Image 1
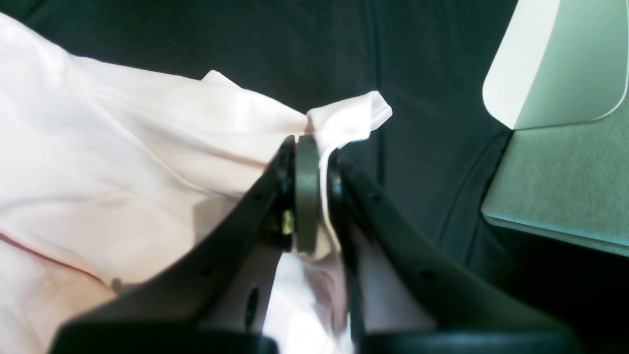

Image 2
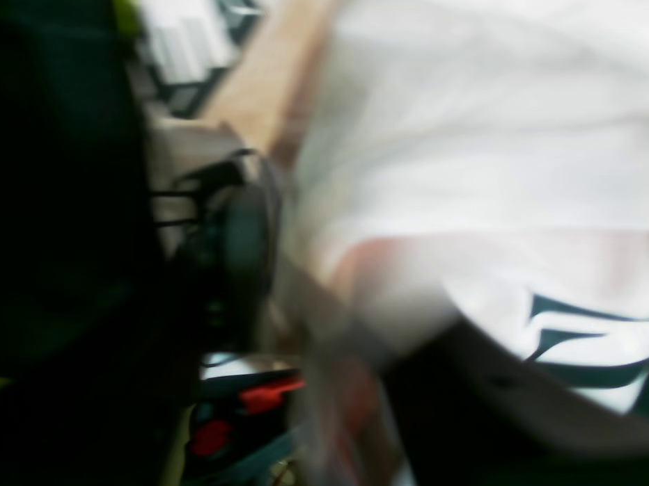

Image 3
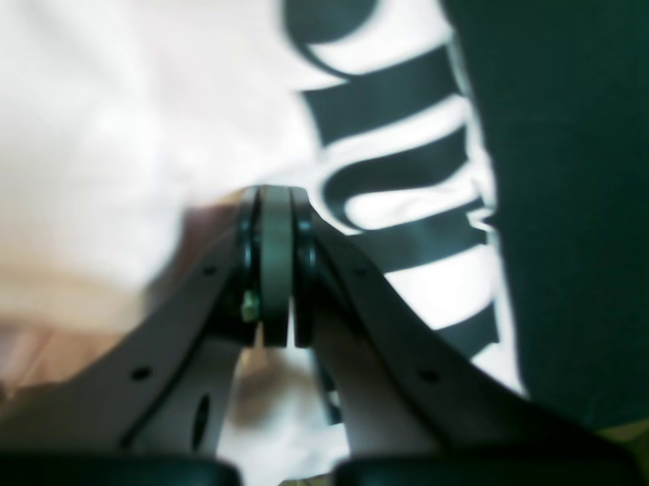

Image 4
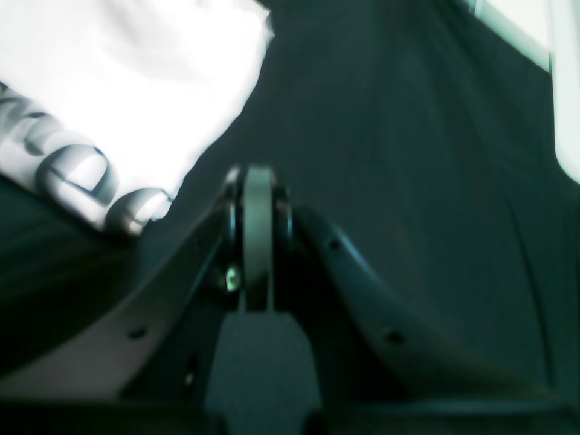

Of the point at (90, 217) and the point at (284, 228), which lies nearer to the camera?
The closer one is the point at (284, 228).
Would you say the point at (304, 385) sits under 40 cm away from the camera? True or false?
True
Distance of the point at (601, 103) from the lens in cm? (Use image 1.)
It's 23.3 cm away.
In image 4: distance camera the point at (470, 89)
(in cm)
Approximately 38.6 cm.
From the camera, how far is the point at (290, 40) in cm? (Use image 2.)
Its depth is about 11.9 cm.
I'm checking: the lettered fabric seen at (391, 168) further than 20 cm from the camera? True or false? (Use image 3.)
False
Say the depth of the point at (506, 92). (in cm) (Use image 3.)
Estimated at 14.7 cm.
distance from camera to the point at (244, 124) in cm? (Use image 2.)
Around 12.3 cm.
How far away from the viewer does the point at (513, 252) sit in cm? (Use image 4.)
I'd estimate 32.7 cm.
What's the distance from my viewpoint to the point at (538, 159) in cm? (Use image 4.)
39.7 cm.
